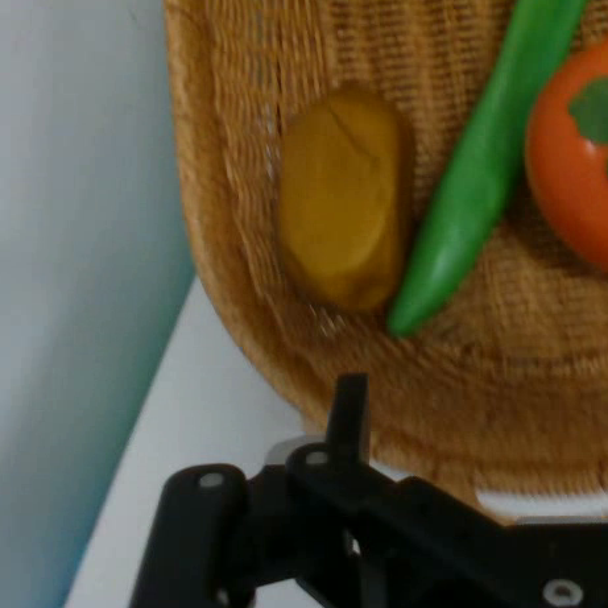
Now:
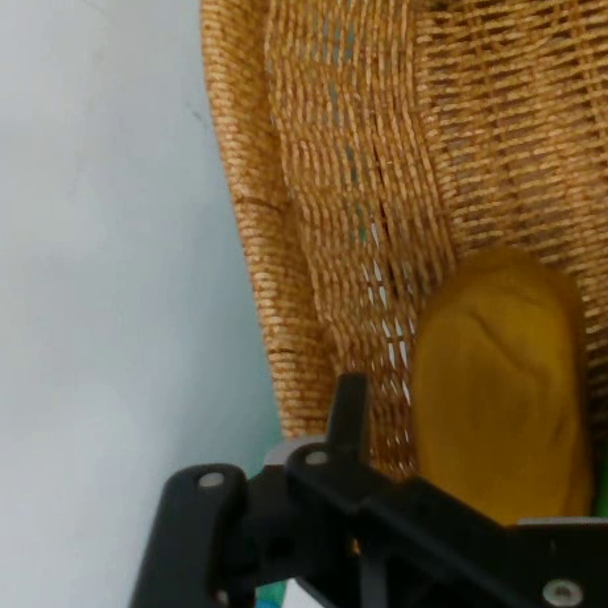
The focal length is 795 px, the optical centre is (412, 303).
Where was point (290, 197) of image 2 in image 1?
[208, 23]
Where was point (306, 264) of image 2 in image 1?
[212, 73]
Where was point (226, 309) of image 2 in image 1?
[127, 190]
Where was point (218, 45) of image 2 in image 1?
out of view
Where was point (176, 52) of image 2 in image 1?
out of view
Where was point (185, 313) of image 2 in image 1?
[91, 181]
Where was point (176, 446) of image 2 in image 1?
[64, 295]
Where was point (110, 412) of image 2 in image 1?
[12, 245]
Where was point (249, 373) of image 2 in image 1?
[139, 253]
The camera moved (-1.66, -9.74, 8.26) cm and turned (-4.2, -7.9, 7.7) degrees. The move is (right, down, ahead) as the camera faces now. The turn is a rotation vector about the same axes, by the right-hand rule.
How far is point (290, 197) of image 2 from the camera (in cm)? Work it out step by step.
Same point in image 1: (208, 23)
Lens distortion: small
Corrected for the turn = (208, 23) rotated by (4.2, 7.9, -7.7) degrees = (278, -12)
Shift in y = -12 − 197 = -209 px
Pixels from centre = -12 − 303 = -315 px
Depth = (focal length × move down − pixels from centre × move ahead) ÷ shift = (795 × (-9.74) − (-315) × 8.26) ÷ (-209) = (-7743.3 − (-2601.9)) ÷ (-209) = -5141.4 ÷ (-209) = 24.6 cm
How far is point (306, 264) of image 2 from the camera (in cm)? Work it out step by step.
Same point in image 1: (212, 73)
Lens distortion: small
Corrected for the turn = (212, 73) rotated by (4.2, 7.9, -7.7) degrees = (289, 38)
Shift in y = 38 − 264 = -226 px
Pixels from centre = 38 − 303 = -265 px
Depth = (focal length × move down − pixels from centre × move ahead) ÷ shift = (795 × (-9.74) − (-265) × 8.26) ÷ (-226) = (-7743.3 − (-2188.9)) ÷ (-226) = -5554.4 ÷ (-226) = 24.6 cm
